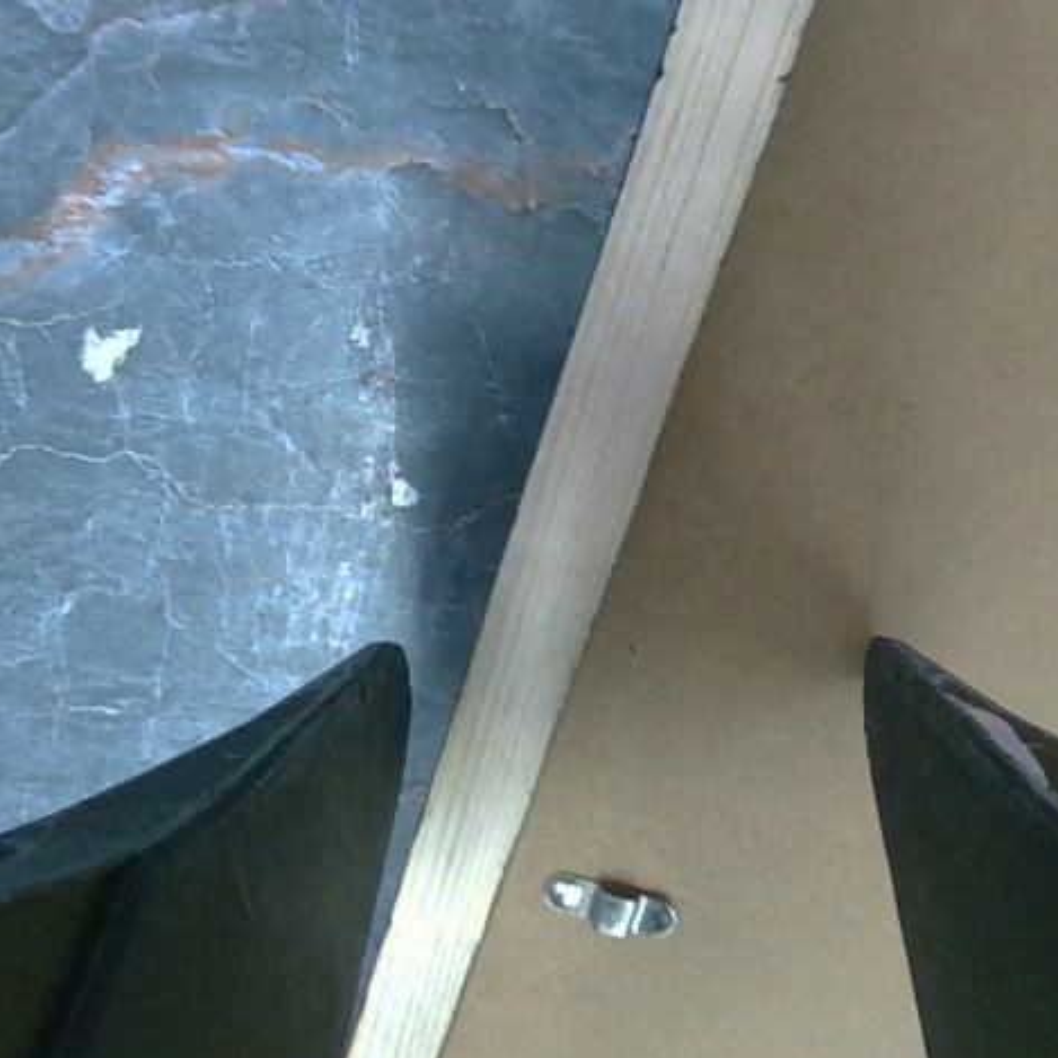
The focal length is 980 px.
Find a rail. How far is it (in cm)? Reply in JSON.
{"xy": [576, 519], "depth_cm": 15.2}
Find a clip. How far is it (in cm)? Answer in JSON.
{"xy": [612, 907], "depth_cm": 17.5}
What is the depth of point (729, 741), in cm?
16.4
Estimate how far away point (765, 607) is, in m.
0.157
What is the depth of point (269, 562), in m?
0.157
